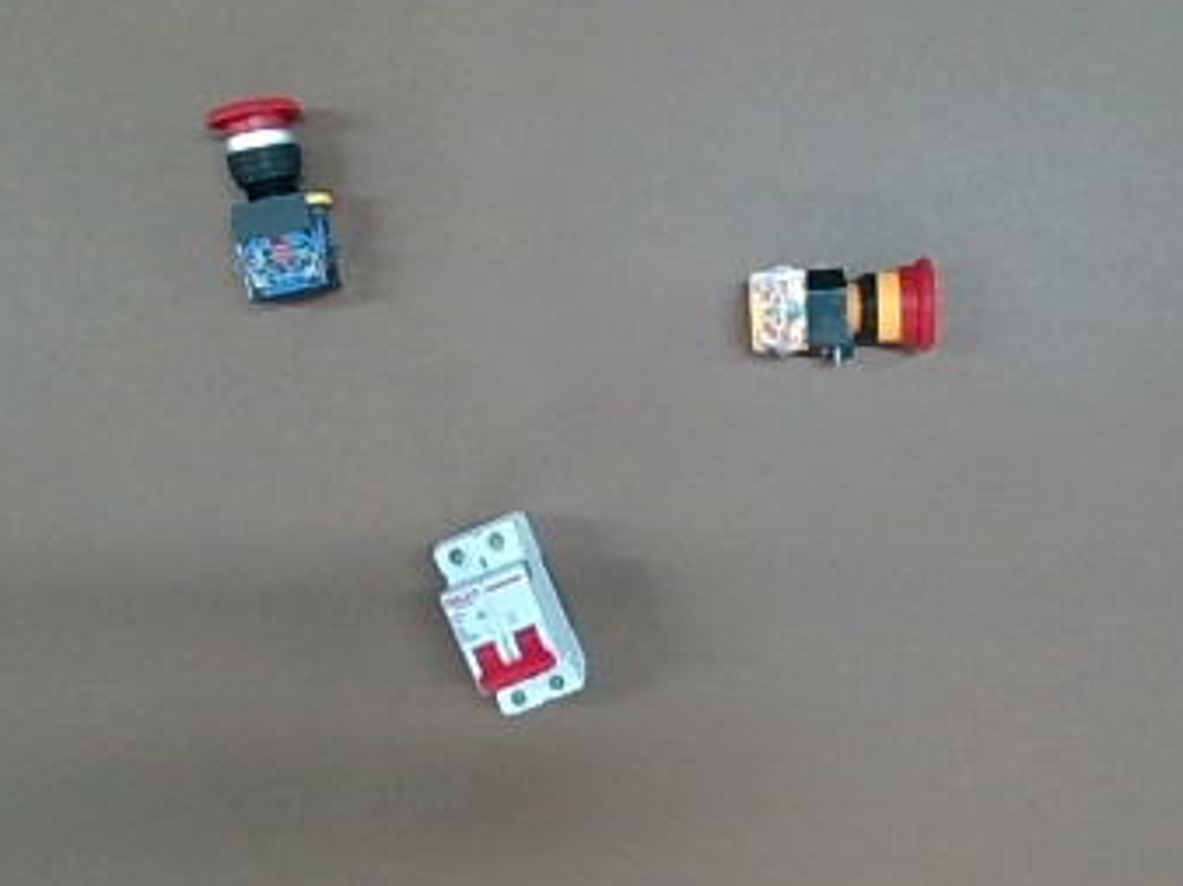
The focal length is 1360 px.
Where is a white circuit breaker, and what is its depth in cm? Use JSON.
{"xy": [512, 632], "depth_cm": 53.8}
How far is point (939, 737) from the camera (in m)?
0.61
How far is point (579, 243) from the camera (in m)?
0.57
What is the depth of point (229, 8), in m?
0.56
